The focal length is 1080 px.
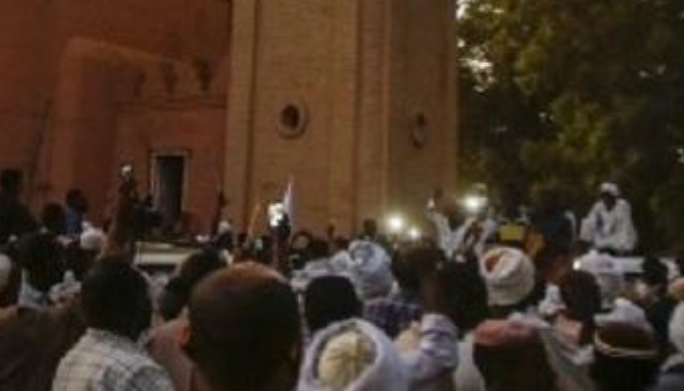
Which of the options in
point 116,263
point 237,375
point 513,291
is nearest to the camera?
point 237,375

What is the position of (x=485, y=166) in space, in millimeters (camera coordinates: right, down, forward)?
(4251, -852, 32795)

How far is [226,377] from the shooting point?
82.0 inches

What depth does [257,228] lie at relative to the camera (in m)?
22.8

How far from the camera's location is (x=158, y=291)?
6.71m

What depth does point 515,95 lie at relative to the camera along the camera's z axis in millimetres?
32548

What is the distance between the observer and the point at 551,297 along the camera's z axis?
701cm

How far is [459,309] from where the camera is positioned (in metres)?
4.87

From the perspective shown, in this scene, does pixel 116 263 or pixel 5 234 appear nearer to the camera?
pixel 116 263

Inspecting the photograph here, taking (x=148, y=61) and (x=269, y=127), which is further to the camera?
(x=148, y=61)

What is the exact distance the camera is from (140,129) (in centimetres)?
2703

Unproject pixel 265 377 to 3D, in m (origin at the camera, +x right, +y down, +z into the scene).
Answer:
(-0.15, 0.36, 2.09)

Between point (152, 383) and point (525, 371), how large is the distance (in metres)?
1.41

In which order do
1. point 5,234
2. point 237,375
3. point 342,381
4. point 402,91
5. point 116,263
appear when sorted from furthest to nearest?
point 402,91
point 5,234
point 116,263
point 342,381
point 237,375

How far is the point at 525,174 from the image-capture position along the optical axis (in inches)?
1272

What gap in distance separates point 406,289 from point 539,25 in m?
20.9

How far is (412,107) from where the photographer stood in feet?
77.9

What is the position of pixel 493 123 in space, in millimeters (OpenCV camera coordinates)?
(4502, -2122, 32987)

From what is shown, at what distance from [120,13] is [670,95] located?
14249mm

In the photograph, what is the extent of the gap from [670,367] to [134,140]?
75.7 feet

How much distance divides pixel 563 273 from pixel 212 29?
26115 millimetres

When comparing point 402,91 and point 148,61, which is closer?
point 402,91

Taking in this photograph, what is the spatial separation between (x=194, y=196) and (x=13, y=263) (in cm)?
2112
